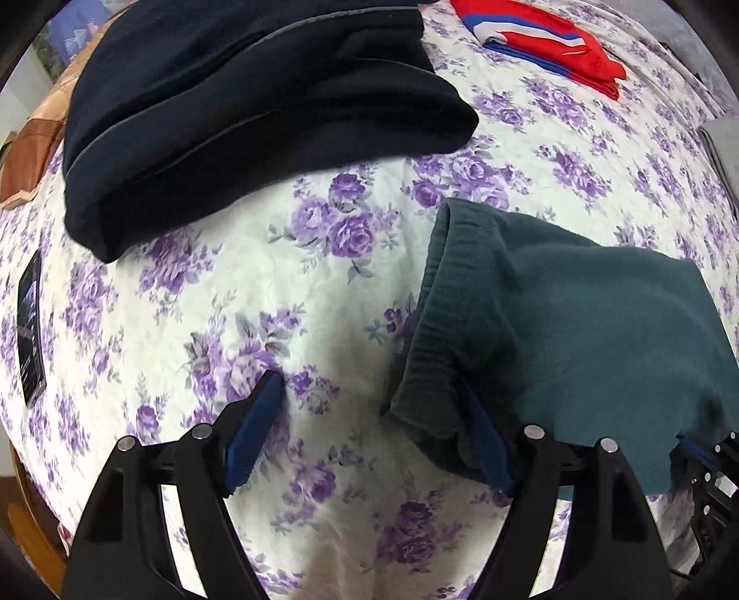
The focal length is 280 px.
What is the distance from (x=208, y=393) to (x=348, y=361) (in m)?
0.07

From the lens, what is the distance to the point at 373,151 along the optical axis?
0.431 feet

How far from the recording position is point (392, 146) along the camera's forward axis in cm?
13.4

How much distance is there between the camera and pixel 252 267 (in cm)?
12.3

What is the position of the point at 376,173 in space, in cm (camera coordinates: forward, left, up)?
(13.5, -0.5, 6.6)

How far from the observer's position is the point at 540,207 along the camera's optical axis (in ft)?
0.47

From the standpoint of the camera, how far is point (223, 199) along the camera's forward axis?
0.13 meters

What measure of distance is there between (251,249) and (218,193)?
0.04m

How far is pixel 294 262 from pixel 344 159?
58 mm

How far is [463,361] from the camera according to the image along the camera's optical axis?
10.4cm

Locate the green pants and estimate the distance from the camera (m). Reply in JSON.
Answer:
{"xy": [577, 333], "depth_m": 0.109}

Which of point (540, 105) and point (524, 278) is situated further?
point (540, 105)

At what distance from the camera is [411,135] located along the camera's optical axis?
13.3cm

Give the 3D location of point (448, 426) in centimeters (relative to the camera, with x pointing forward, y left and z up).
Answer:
(10.4, -3.3, -5.0)

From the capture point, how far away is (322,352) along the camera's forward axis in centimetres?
11.6

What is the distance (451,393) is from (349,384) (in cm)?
4.2

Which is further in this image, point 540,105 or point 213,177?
point 540,105

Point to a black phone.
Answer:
(30, 323)
